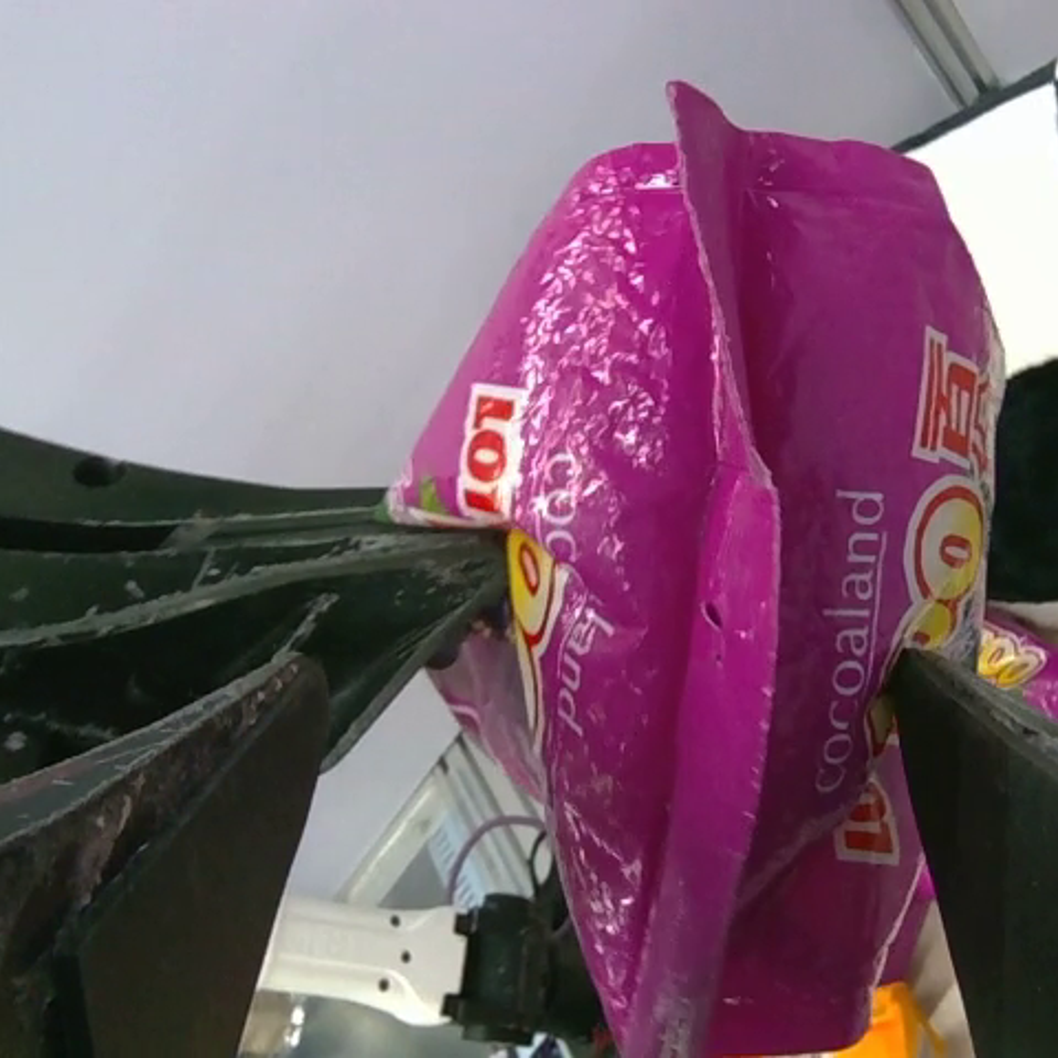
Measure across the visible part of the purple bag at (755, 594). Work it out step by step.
Actual span ≈ 9.8 cm
Edge pixels: (391, 504), (973, 648)
Apparent span = √((973 − 391)² + (648 − 504)²) = 600 px
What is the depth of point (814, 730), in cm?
13.0
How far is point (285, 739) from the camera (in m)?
0.129
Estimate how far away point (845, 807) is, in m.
0.136
